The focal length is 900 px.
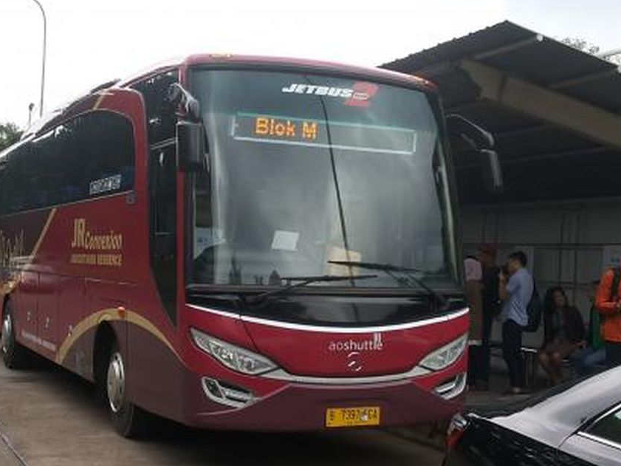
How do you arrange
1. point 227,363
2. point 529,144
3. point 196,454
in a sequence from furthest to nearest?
point 529,144, point 196,454, point 227,363

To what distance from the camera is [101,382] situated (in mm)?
8495

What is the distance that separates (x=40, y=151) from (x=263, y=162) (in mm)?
5570

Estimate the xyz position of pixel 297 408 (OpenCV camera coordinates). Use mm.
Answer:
(-92, 1205, 6159)

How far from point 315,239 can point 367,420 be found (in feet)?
4.37

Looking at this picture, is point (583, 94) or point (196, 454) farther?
point (583, 94)

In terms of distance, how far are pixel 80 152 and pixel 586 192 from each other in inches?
244

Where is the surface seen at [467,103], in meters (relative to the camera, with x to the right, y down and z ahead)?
(1.59, -1.32, 9.21)

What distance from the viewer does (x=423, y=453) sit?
7.80 m

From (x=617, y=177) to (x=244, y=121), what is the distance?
19.8 ft

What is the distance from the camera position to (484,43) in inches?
314

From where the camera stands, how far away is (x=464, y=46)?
26.6ft

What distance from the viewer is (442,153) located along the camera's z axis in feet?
23.5

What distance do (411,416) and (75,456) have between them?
280 cm

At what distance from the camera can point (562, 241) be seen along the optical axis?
471 inches

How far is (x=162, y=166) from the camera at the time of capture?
6.78 meters

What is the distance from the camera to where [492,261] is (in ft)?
35.4

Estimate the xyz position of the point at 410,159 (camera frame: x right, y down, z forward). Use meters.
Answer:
(0.77, -0.57, 6.97)

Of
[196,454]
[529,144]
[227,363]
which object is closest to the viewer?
[227,363]

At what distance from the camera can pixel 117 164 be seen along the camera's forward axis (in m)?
7.84

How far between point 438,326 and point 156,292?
2123mm

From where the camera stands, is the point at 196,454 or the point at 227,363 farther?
the point at 196,454

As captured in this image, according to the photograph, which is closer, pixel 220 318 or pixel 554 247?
pixel 220 318
